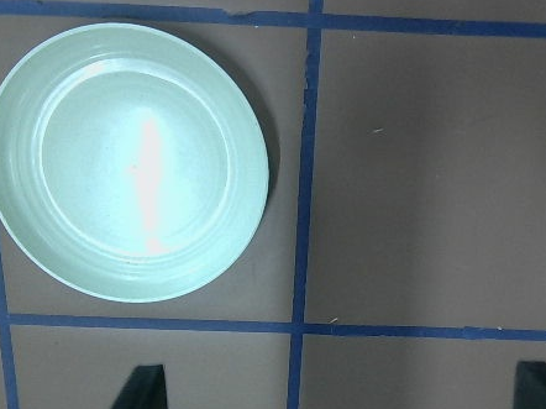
Operator: What is the depth value of the surface at (x=220, y=53)?
(1) 0.830 m (2) 0.415 m
Robot: (2)
Operator: I'd like the distance from the camera to the surface at (x=72, y=404).
(1) 0.207 m (2) 0.496 m (3) 0.320 m
Robot: (2)
Operator: In this picture, how far from the camera is the surface at (x=331, y=4)?
(1) 1.172 m (2) 0.689 m (3) 0.404 m
Robot: (3)
Operator: the depth at the surface at (x=178, y=341)?
(1) 0.875 m (2) 0.142 m (3) 0.477 m (4) 0.260 m
Robot: (3)
Operator: Determine whether the surface at (x=486, y=333) is located at a distance greater than 0.3 m from the camera.
(1) Yes (2) No
Robot: (1)
Operator: Is the surface at (x=282, y=164) less than 0.3 m out from the lens?
(1) Yes (2) No
Robot: (2)
Operator: What is the true 3D distance from the surface at (x=178, y=341) to the surface at (x=331, y=4)?
(1) 0.616 m (2) 0.287 m
Robot: (2)
